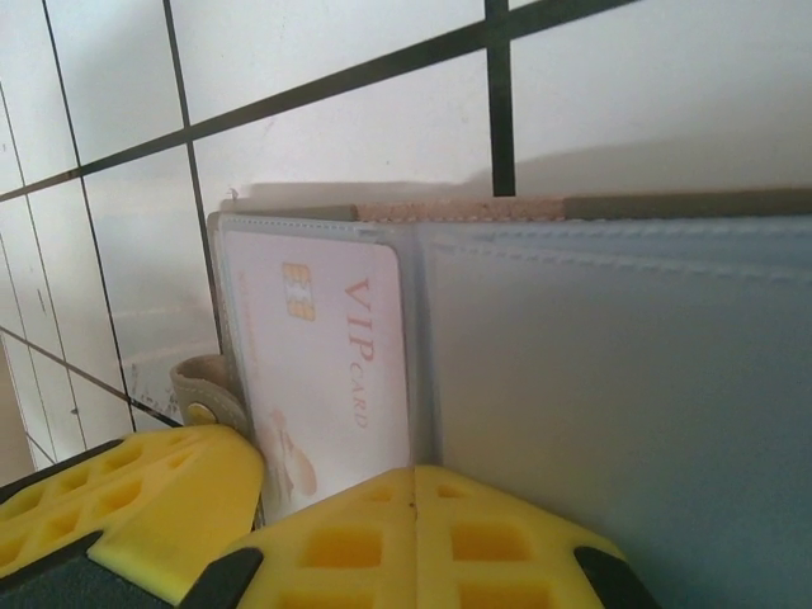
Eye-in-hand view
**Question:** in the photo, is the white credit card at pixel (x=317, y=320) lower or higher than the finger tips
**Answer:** Higher

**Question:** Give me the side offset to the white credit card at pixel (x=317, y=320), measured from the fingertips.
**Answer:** Left by 1.9 cm

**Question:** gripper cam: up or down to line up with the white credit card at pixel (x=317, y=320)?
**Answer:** Up

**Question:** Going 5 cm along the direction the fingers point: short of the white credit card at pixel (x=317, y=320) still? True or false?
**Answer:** False

